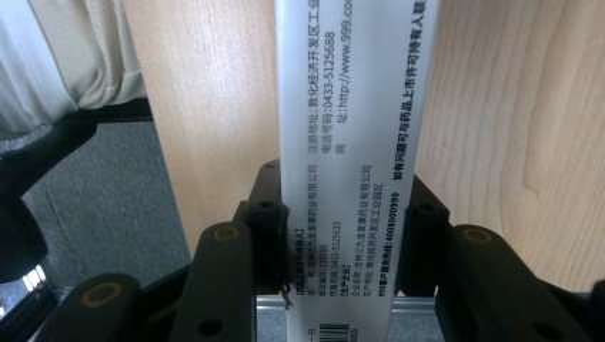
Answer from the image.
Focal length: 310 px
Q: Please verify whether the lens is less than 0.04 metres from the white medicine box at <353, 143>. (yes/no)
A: No.
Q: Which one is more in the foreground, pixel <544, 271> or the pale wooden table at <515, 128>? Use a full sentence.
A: In this photo, of pixel <544, 271> and the pale wooden table at <515, 128>, the one closer to the camera is the pale wooden table at <515, 128>.
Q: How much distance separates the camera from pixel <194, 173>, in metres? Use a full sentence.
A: From where the picture was taken, pixel <194, 173> is about 0.214 metres away.
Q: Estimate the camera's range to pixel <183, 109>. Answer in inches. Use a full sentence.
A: Relative to the camera, pixel <183, 109> sits at a depth of 7.7 inches.
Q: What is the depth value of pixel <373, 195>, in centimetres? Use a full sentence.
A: The estimated depth of pixel <373, 195> from the camera is 7.1 centimetres.
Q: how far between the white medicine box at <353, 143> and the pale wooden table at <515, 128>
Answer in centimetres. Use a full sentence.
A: As the crow flies, the white medicine box at <353, 143> to the pale wooden table at <515, 128> is 17.9 centimetres.
